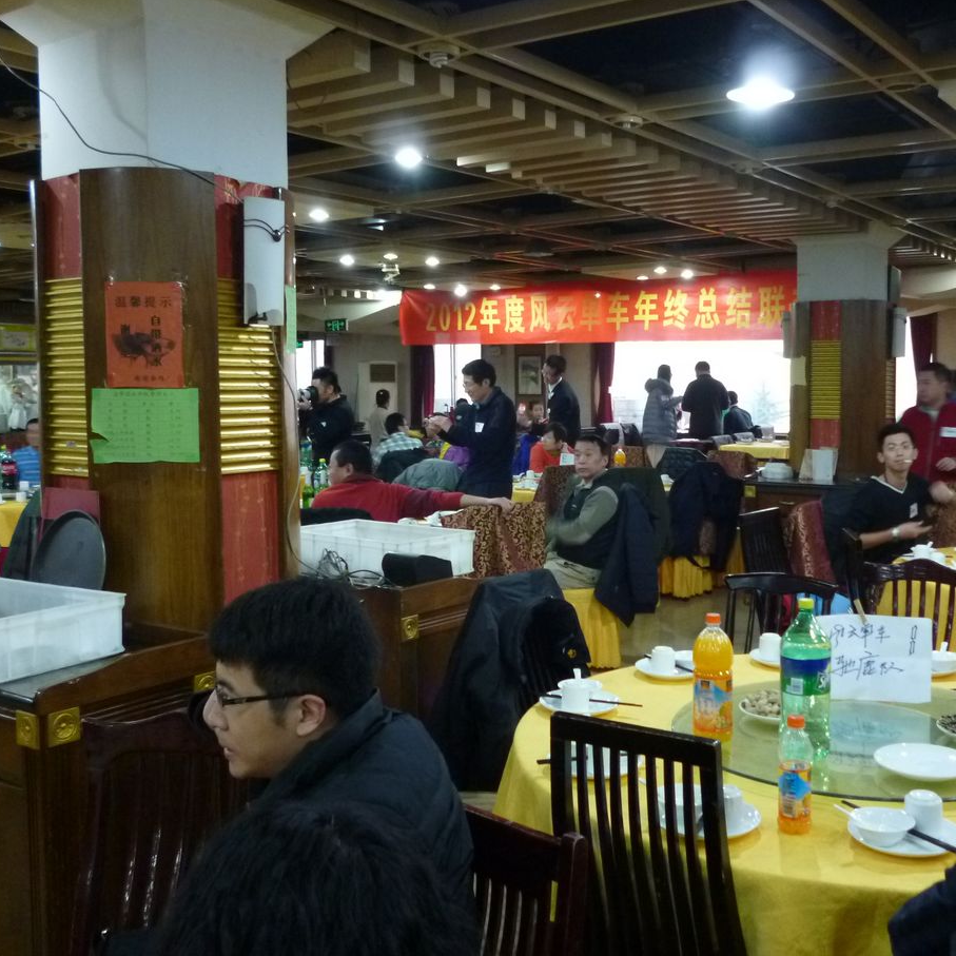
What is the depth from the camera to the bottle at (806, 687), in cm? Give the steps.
Edges: (814, 602), (811, 745)
Actual size parallel to the image plane ≈ 30.6 cm
Apparent size = √((814 - 811)² + (745 - 602)²) = 143 px
Focal length ≈ 1090 px
Distance from the camera = focal length · actual size / apparent size = 1090 · 30.6 / 143 = 233.2 cm
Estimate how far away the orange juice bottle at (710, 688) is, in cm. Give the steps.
Edges: (712, 612), (712, 739)
Actual size parallel to the image plane ≈ 28.1 cm
Apparent size = 739 - 612 = 127 px
Distance from the camera = focal length · actual size / apparent size = 1090 · 28.1 / 127 = 241.2 cm
